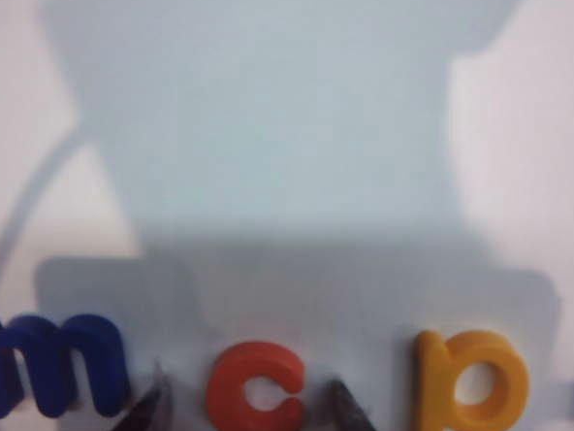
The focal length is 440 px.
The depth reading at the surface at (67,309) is ten centimetres.
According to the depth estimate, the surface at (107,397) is ten centimetres from the camera.
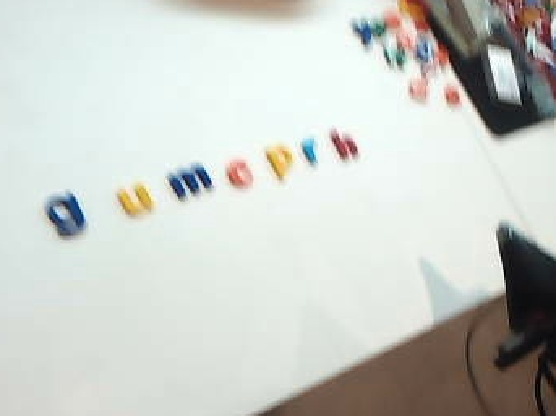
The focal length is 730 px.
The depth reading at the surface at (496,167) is eighty-one centimetres.
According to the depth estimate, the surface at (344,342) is sixty-four centimetres from the camera.
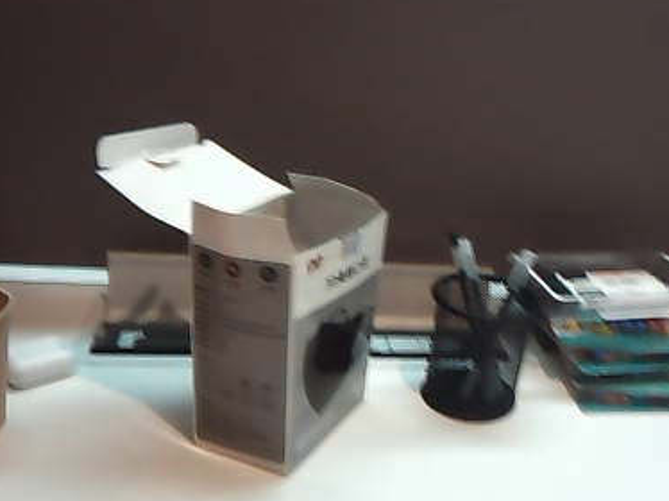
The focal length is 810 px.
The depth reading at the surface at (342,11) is seventy-three centimetres.
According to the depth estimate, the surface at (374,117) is seventy-seven centimetres from the camera.
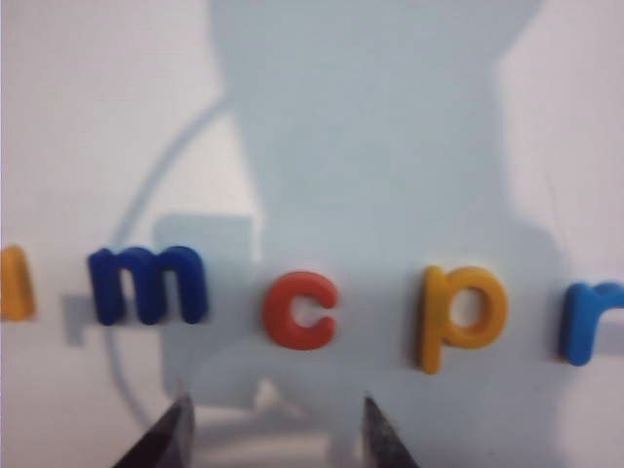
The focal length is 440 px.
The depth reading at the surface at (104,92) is thirteen centimetres.
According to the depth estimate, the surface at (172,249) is thirteen centimetres from the camera.
